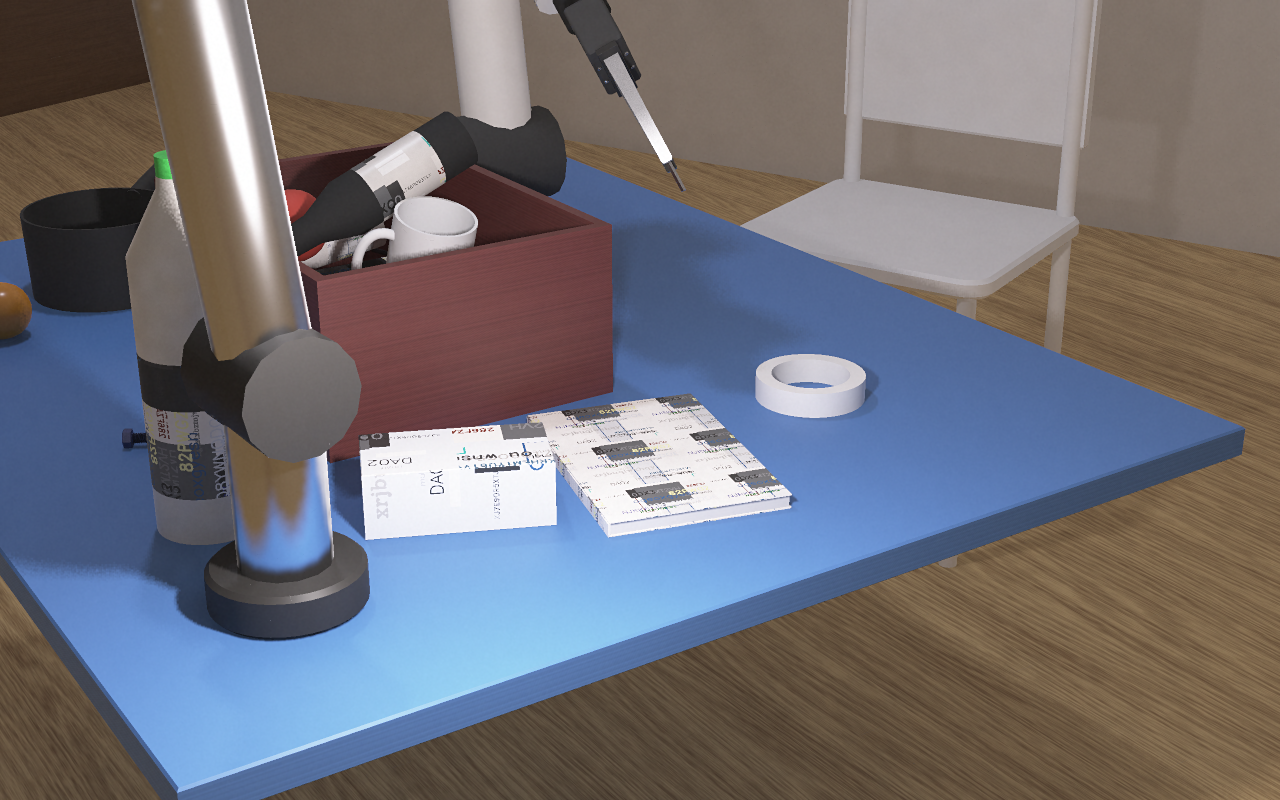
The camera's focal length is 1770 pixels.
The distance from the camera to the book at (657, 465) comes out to 153 cm.
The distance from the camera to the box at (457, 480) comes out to 142 cm.
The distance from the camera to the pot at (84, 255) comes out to 191 cm.
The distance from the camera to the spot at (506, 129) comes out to 196 cm.
